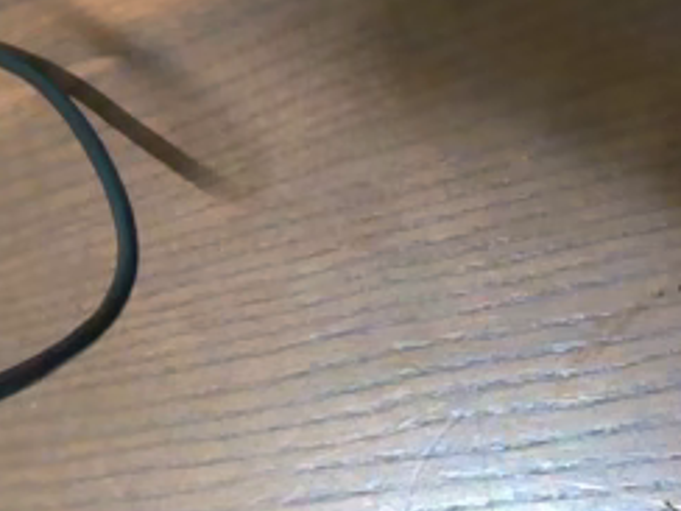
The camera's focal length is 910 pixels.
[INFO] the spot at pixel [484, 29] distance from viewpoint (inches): 7.4
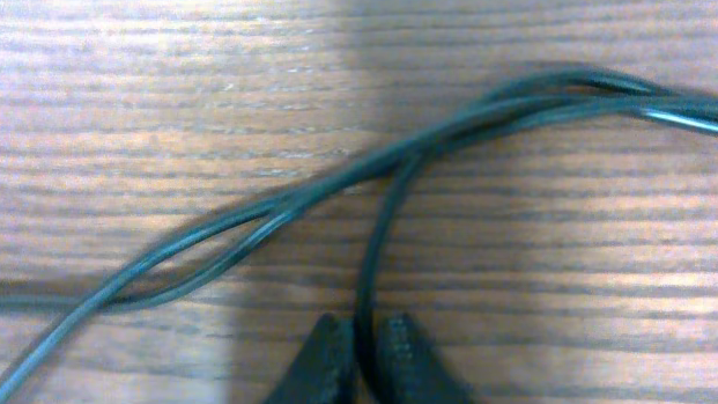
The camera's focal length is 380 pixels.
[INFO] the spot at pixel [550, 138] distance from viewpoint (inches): 4.1
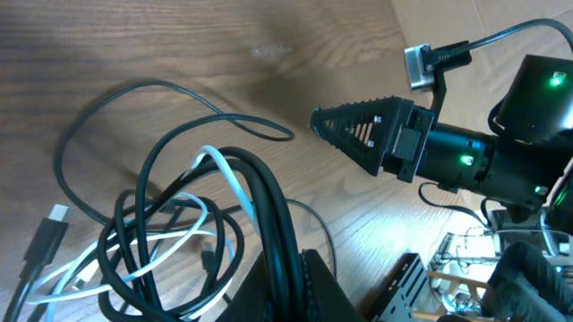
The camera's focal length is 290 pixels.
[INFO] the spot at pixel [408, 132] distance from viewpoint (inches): 9.3
